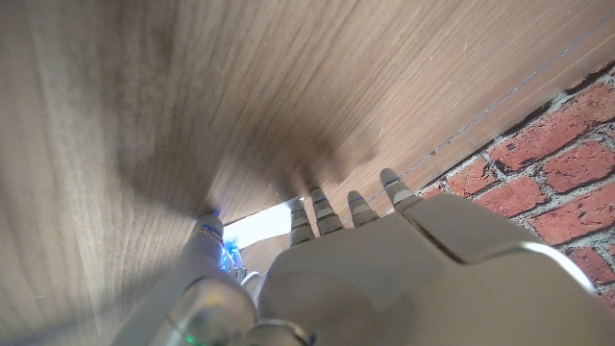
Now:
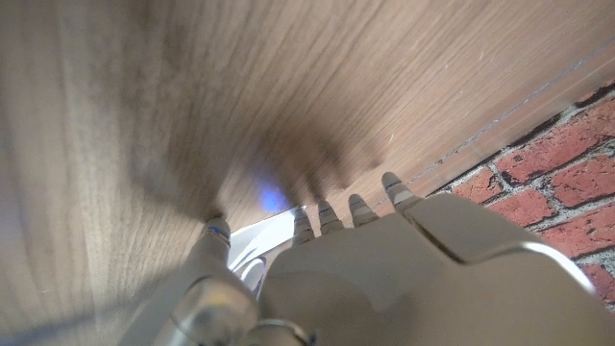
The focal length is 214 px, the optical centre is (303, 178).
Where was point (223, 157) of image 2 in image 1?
[211, 156]
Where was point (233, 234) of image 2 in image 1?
[226, 227]
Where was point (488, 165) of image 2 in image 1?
[482, 155]
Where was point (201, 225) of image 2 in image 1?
[193, 222]
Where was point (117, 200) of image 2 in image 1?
[107, 203]
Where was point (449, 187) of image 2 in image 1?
[444, 178]
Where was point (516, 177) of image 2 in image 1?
[509, 165]
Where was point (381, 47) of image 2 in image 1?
[363, 42]
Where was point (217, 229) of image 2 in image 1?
[210, 226]
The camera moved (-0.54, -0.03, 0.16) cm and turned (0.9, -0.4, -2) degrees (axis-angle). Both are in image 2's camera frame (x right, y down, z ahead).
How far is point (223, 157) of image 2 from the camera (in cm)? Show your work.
Match in image 1: (211, 156)
Lens distortion: small
Corrected for the turn = (211, 156) rotated by (-0.9, 0.4, 2) degrees = (214, 156)
Shift in x = 214 − 223 = -9 px, too small to triangulate
Depth ≈ 10.7 cm
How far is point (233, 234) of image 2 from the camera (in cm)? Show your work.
Match in image 1: (226, 227)
Lens distortion: small
Corrected for the turn = (226, 227) rotated by (-0.9, 0.4, 2) degrees = (226, 228)
Shift in x = 226 − 233 = -7 px, too small to triangulate
Depth ≈ 16.5 cm
